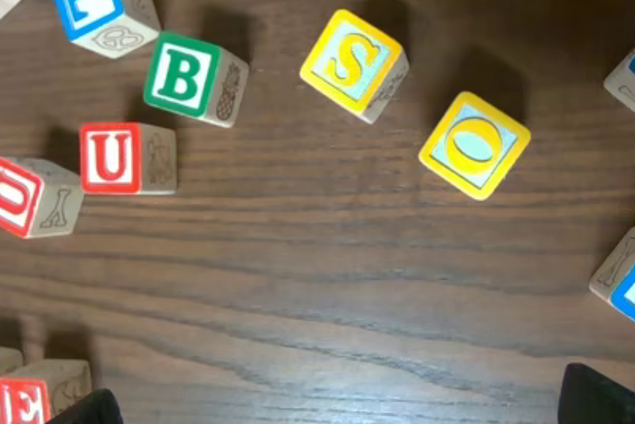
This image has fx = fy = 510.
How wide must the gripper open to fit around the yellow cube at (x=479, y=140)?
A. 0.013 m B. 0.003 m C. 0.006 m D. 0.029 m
D. 0.029 m
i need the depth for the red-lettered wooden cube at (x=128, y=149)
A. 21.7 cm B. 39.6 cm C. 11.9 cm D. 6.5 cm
A. 21.7 cm
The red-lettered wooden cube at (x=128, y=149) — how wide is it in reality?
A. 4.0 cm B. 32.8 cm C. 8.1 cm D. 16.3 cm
A. 4.0 cm
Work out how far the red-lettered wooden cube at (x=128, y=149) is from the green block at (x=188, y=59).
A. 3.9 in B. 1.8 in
B. 1.8 in
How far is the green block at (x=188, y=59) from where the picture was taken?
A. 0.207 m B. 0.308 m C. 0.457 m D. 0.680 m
A. 0.207 m
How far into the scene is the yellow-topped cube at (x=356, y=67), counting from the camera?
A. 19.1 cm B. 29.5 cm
A. 19.1 cm
